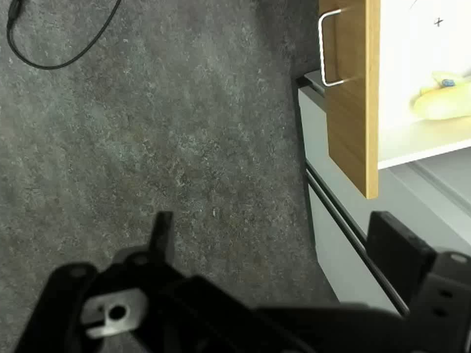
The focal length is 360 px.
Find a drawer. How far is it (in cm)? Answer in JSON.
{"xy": [390, 57], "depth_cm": 56.1}
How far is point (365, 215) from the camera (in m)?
0.981
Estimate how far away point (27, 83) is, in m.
1.317
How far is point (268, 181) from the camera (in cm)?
162.5
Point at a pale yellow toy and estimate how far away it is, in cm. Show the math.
Position in the image: (445, 102)
Edge pixels: (452, 74), (456, 116)
Apparent size = sqrt((456 - 452)^2 + (116 - 74)^2) = 42 px
Actual size: about 6.9 cm
Distance from the camera = focal length * actual size / apparent size = 360 * 6.9 / 42 = 59.1 cm
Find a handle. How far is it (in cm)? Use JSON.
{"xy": [329, 84], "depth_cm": 55.1}
